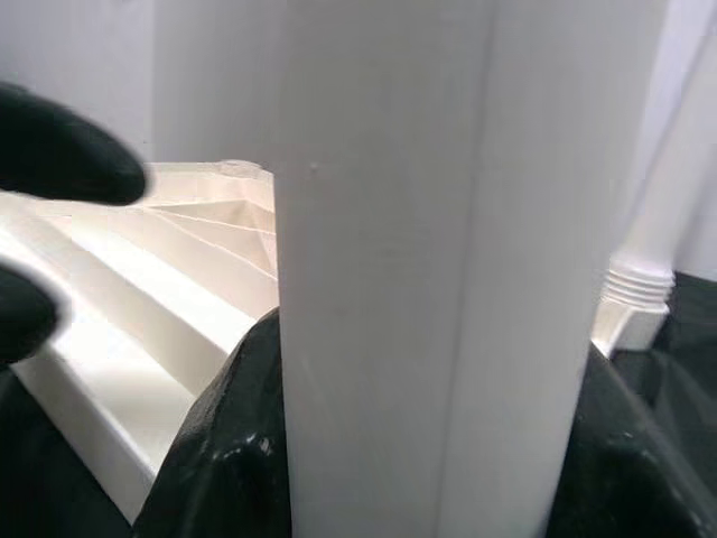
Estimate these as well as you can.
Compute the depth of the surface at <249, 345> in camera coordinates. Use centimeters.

Close to 6.7 cm.

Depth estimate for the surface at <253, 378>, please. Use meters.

Estimated at 0.062 m.

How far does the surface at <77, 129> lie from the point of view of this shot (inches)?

Maybe 4.6 in.

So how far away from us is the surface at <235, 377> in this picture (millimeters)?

It's about 62 mm away.

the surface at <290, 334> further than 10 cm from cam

no

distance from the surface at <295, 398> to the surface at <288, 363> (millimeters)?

Approximately 4 mm.

